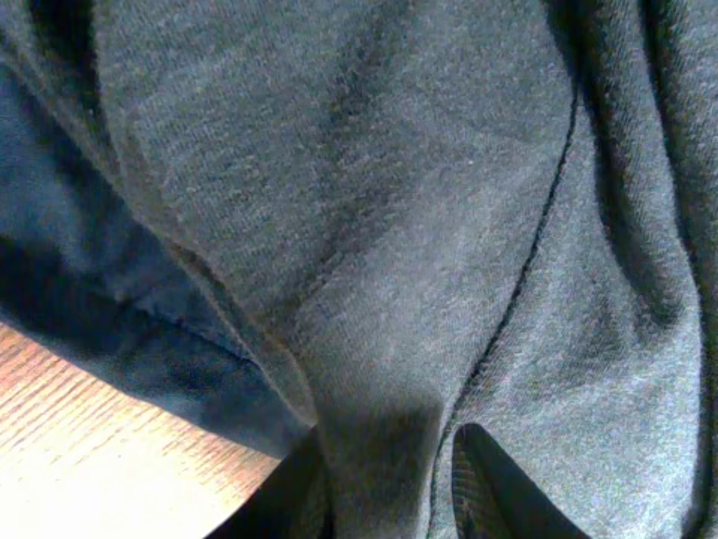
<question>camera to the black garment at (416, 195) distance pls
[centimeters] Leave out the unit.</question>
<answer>11.7</answer>
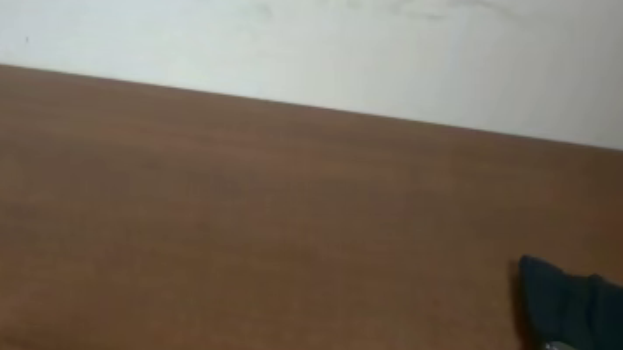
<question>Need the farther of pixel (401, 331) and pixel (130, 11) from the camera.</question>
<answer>pixel (130, 11)</answer>
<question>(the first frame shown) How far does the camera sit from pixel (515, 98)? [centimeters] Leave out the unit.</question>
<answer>12.6</answer>
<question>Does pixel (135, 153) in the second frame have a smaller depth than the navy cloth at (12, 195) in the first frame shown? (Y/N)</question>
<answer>N</answer>
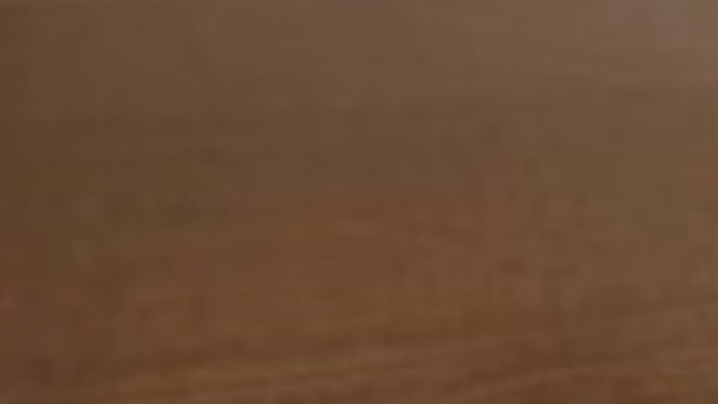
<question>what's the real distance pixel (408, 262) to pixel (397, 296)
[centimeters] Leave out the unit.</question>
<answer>1.6</answer>
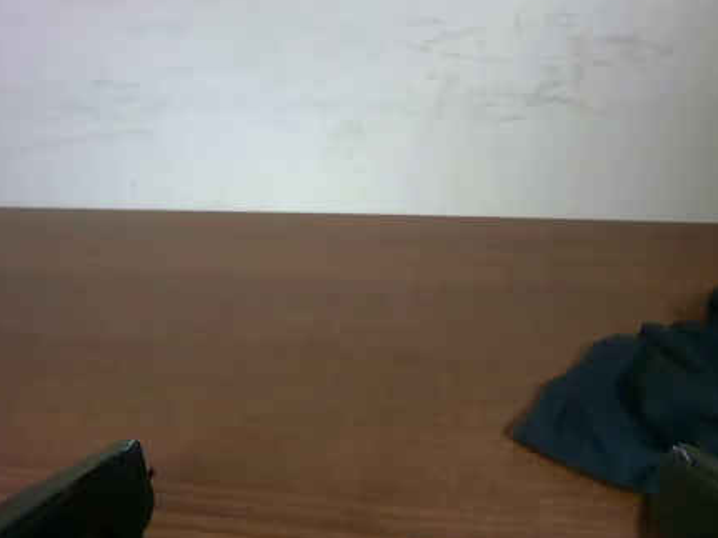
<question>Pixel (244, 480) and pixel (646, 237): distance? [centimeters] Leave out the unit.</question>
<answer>46.6</answer>
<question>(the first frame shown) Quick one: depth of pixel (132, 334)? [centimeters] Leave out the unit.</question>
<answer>12.8</answer>
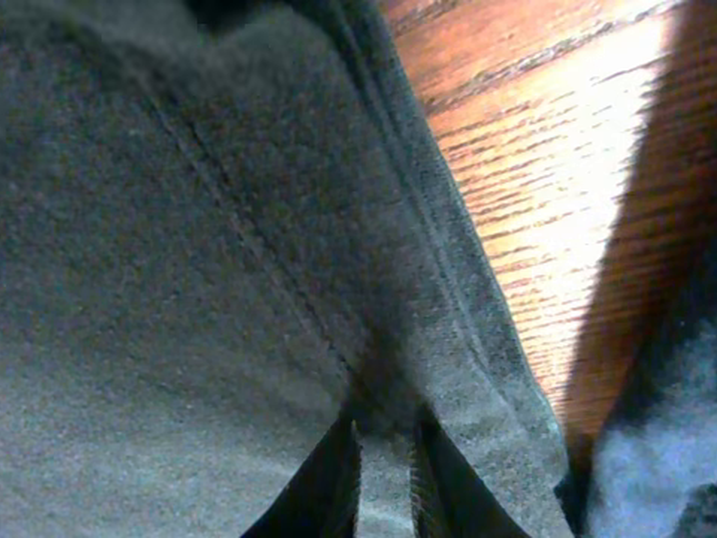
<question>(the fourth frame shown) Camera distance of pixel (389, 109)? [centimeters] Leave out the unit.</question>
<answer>58.3</answer>
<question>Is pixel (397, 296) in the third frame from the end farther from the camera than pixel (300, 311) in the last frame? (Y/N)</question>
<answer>Y</answer>
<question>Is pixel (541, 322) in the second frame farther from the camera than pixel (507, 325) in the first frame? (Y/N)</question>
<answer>Y</answer>
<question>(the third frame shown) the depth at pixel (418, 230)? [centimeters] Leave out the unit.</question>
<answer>35.1</answer>
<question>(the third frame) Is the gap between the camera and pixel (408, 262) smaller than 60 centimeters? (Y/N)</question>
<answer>Y</answer>
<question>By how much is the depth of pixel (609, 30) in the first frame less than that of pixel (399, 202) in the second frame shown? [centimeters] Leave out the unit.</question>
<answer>35.3</answer>
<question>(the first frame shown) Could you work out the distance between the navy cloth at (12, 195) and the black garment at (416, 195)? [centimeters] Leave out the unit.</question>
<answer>9.3</answer>
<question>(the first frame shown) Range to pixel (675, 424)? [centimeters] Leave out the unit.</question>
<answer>15.2</answer>
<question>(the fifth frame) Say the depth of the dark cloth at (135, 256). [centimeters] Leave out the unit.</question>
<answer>7.7</answer>
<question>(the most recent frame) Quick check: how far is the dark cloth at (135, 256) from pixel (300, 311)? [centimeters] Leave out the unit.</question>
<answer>2.7</answer>
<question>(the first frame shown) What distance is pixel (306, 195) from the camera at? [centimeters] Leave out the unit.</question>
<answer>11.3</answer>
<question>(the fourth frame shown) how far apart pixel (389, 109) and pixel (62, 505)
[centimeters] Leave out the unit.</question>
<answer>55.3</answer>
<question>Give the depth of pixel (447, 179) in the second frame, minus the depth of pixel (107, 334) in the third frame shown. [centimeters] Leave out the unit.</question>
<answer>20.5</answer>
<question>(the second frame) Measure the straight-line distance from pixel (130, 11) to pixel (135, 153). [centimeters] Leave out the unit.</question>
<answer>19.8</answer>
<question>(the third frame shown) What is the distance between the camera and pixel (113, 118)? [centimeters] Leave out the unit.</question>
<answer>39.7</answer>
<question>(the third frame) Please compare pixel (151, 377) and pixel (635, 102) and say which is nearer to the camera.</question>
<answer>pixel (151, 377)</answer>
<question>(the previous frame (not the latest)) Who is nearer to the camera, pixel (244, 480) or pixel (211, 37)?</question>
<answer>pixel (244, 480)</answer>
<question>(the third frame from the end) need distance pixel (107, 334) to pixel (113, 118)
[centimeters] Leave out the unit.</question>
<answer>12.1</answer>
